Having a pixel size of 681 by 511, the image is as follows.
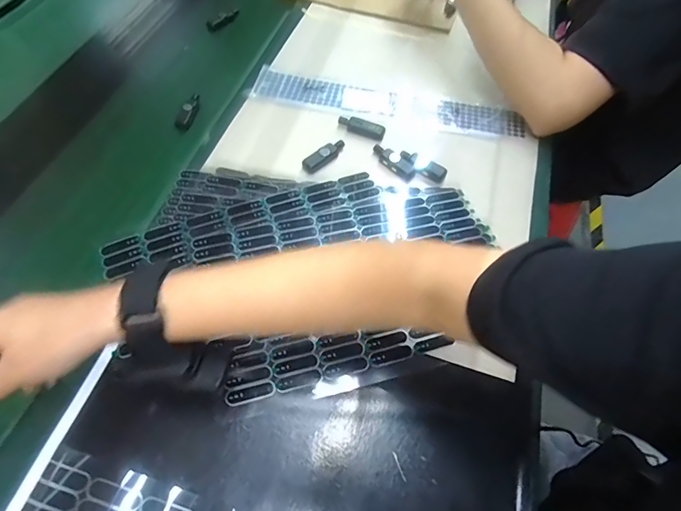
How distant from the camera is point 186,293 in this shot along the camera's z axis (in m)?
0.258

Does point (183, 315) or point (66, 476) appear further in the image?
point (66, 476)

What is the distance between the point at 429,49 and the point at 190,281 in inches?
20.71

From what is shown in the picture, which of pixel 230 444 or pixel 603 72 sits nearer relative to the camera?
pixel 230 444

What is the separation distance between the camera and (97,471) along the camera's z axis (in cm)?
30.6

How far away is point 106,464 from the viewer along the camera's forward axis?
30.9 cm

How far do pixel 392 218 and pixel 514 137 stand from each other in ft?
0.705

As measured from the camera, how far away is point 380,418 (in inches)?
13.53

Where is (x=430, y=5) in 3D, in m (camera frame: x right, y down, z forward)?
(0.149, -0.414, 0.681)

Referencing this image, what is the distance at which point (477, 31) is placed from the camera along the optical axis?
1.678ft

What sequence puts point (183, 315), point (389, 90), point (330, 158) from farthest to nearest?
point (389, 90) > point (330, 158) > point (183, 315)

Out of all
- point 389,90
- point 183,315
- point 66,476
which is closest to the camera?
point 183,315

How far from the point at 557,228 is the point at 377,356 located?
66.3 cm

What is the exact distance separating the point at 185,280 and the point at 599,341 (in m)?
0.229

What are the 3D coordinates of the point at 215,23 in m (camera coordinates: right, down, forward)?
(-0.190, -0.353, 0.626)

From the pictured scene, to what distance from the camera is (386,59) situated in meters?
0.573

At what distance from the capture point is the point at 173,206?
0.431 m

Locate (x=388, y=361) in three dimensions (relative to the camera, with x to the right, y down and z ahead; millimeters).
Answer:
(42, 94, 364)

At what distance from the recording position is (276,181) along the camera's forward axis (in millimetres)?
457

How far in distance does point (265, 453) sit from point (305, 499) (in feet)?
0.149

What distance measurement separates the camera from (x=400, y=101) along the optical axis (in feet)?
1.775

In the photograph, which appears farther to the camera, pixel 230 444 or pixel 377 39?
pixel 377 39

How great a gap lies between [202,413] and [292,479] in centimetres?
8.8
